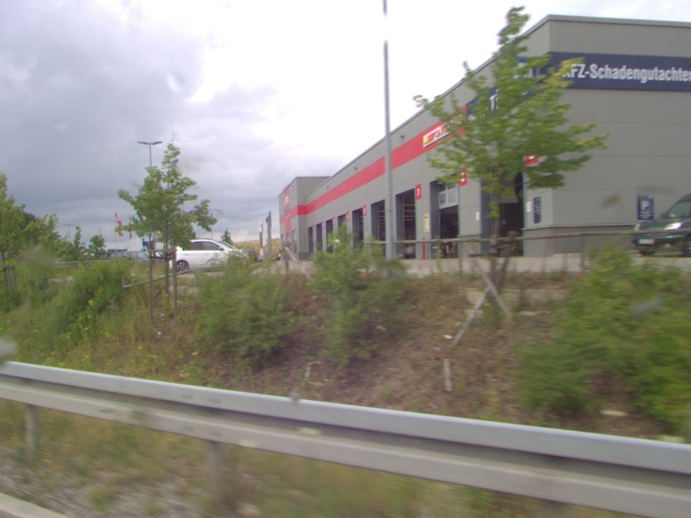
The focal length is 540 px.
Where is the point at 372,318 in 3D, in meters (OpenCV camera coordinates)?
(0.56, 1.19, 11.33)

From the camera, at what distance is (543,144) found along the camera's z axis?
877 centimetres

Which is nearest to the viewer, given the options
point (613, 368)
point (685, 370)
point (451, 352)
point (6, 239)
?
point (685, 370)

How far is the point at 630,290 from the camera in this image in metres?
7.96

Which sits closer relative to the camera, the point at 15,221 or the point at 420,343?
the point at 420,343

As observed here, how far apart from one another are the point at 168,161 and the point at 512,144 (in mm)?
9173

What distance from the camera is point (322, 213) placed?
51.7 m

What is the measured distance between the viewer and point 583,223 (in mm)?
17015

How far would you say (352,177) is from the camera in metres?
40.1

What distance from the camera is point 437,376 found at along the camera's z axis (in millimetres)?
9181

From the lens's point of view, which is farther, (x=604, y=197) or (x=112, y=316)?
(x=604, y=197)

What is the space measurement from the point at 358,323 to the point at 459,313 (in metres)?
1.97

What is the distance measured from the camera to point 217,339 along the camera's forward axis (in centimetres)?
1169

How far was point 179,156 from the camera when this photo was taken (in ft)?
46.7

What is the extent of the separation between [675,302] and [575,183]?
10189 mm

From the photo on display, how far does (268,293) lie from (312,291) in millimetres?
1057

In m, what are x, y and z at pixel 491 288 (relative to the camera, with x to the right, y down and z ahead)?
(2.58, 0.52, 9.77)

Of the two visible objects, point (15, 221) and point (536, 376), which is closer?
point (536, 376)

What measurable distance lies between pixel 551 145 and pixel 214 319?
7193 mm

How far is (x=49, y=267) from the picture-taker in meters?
19.8

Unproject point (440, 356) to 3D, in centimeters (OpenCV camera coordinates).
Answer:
(167, 165, 954)

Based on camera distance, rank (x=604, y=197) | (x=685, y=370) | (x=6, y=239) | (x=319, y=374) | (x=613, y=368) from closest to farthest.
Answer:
1. (x=685, y=370)
2. (x=613, y=368)
3. (x=319, y=374)
4. (x=604, y=197)
5. (x=6, y=239)

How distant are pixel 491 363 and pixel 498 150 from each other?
140 inches
